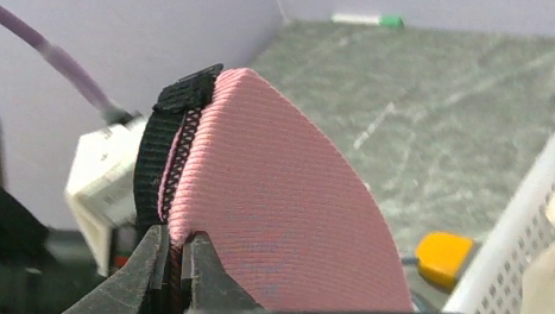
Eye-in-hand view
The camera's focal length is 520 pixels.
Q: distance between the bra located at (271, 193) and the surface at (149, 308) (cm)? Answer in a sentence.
Between the bra located at (271, 193) and the surface at (149, 308), the distance is 7.5 centimeters.

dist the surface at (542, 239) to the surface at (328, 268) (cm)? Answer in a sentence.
distance from the surface at (542, 239) to the surface at (328, 268) is roughly 28.3 centimeters

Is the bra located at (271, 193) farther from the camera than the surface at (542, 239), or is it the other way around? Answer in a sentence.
Between the bra located at (271, 193) and the surface at (542, 239), the one lying at greater depth is the surface at (542, 239).

